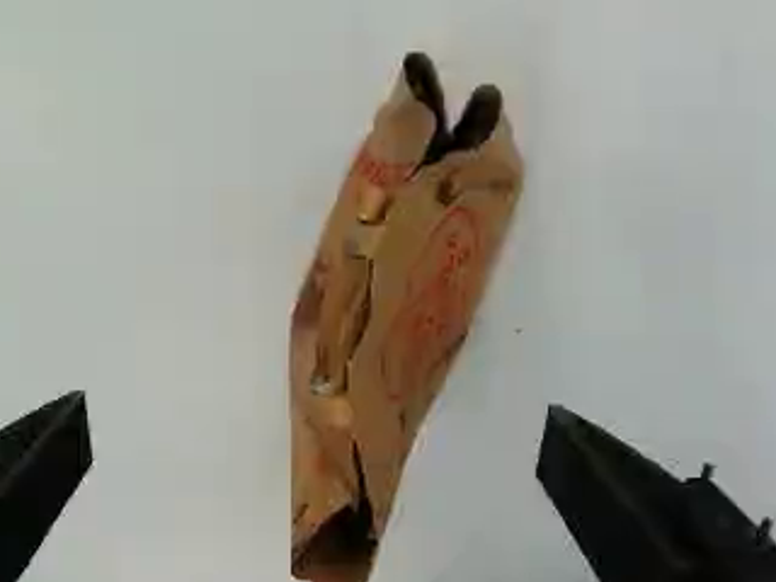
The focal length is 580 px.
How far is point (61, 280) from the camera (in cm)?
77.9
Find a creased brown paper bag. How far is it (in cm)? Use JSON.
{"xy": [418, 221], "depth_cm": 41.5}
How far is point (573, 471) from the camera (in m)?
0.162
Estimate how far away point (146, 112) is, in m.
0.729
